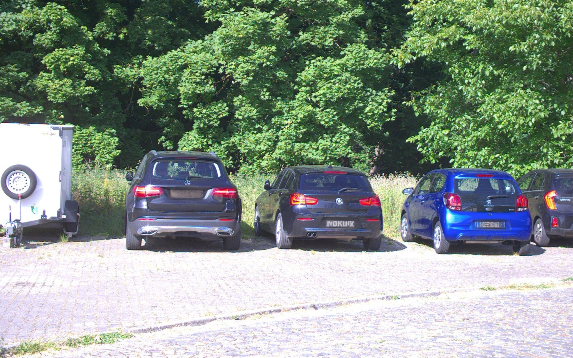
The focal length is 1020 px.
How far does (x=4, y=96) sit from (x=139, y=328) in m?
19.5

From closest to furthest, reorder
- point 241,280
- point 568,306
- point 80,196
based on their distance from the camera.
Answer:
point 568,306 < point 241,280 < point 80,196

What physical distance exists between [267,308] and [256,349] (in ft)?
7.79

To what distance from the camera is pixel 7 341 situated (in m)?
8.64

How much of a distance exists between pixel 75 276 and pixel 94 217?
7634 millimetres

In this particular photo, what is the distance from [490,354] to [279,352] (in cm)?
172

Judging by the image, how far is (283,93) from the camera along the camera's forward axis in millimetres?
34511

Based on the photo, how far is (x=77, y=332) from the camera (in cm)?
918

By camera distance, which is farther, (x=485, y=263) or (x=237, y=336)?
(x=485, y=263)

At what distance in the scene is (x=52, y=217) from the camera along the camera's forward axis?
17.4m

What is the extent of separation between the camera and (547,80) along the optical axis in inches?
1073

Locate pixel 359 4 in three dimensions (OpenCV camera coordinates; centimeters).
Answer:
(222, -505, 3039)

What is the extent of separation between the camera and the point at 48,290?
12.3 m

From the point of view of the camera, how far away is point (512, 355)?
8.32m

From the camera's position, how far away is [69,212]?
57.9ft

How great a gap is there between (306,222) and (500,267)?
3141 millimetres

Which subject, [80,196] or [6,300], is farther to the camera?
[80,196]

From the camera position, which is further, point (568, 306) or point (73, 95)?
point (73, 95)

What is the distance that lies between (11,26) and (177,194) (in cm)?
1417

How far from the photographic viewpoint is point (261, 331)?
948 centimetres

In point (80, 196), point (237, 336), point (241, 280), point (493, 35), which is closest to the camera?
point (237, 336)

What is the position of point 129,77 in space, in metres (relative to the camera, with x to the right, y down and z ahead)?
(-4.63, -2.92, 30.64)

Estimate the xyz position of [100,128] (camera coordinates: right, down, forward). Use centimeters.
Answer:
(-528, -132, 2928)
